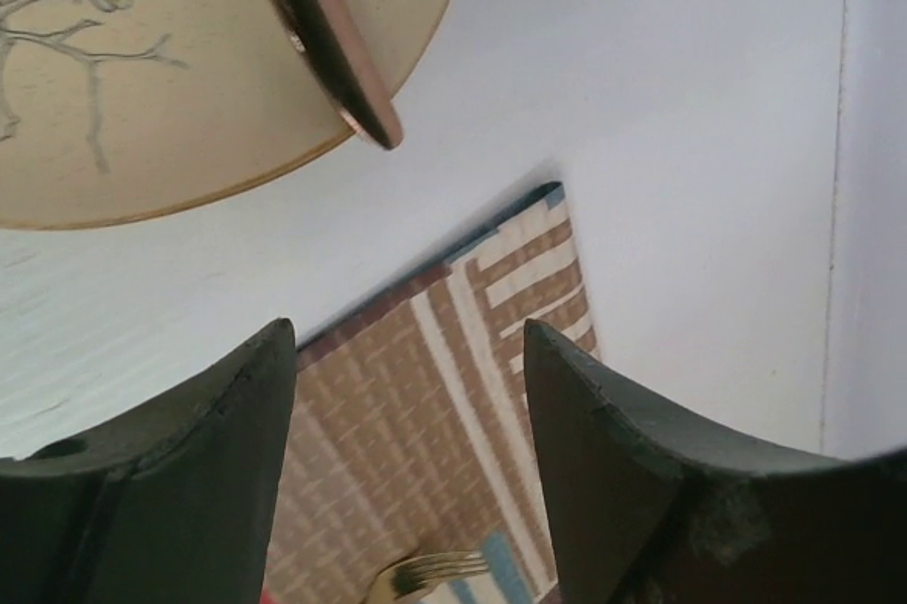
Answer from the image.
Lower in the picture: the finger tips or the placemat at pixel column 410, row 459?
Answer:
The placemat at pixel column 410, row 459.
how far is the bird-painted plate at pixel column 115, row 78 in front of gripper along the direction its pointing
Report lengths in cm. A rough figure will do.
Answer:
6 centimetres.
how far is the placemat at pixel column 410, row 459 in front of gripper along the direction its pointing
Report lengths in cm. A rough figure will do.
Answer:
2 centimetres.
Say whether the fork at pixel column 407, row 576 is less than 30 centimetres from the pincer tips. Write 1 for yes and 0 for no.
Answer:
1
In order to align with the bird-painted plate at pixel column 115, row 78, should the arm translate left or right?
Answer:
Left.
